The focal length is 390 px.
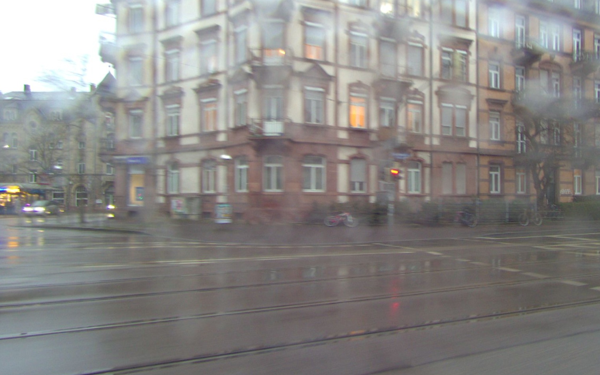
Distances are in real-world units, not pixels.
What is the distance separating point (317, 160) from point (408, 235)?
829 centimetres

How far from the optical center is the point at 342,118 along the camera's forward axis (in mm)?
23140

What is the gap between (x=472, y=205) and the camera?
2073cm

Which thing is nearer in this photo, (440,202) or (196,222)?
(440,202)

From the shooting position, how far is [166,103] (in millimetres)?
27412

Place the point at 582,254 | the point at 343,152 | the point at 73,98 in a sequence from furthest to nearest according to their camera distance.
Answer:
the point at 73,98, the point at 343,152, the point at 582,254

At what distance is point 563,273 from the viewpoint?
7.60 metres

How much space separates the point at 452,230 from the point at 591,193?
1901 centimetres

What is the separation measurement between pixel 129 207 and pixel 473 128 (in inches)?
971

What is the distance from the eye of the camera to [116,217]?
2842 cm

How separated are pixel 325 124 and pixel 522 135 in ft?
53.2

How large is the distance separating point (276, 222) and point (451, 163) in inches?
496

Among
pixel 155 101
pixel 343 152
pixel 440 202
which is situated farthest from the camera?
pixel 155 101

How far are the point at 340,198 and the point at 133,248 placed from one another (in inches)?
618

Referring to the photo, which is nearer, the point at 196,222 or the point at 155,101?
the point at 196,222

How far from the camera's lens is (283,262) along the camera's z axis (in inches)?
365

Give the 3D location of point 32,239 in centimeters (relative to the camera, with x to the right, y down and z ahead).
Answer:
(-1578, 300, 2439)

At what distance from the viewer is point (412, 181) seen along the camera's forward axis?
81.8 feet

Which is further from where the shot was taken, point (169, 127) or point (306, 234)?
point (169, 127)

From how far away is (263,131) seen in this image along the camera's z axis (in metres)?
22.3

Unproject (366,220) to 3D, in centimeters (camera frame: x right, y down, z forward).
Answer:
(356, 167, 2052)

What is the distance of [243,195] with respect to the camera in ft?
74.8

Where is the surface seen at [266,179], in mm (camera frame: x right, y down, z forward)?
(-1853, -425, 22525)
